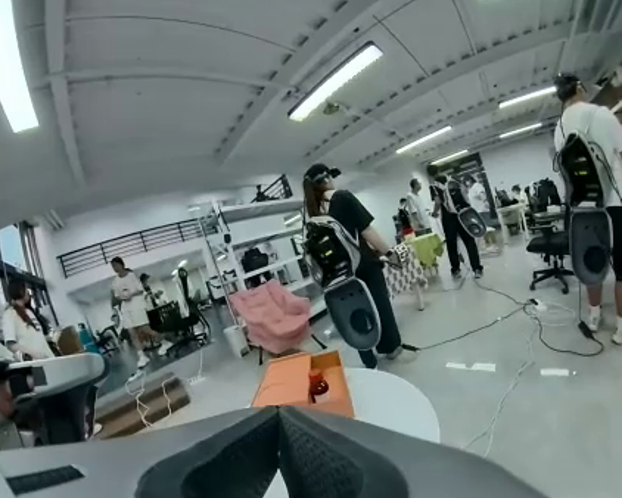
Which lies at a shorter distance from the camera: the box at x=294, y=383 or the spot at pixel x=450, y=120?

the box at x=294, y=383

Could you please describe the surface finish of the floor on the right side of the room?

The floor is pale, smooth and glossy, with the ceiling lights reflected in it.

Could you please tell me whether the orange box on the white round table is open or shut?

Open

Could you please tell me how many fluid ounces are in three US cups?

Three US cups contain 24 US fluid ounces.

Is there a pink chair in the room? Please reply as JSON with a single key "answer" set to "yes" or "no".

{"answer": "yes"}

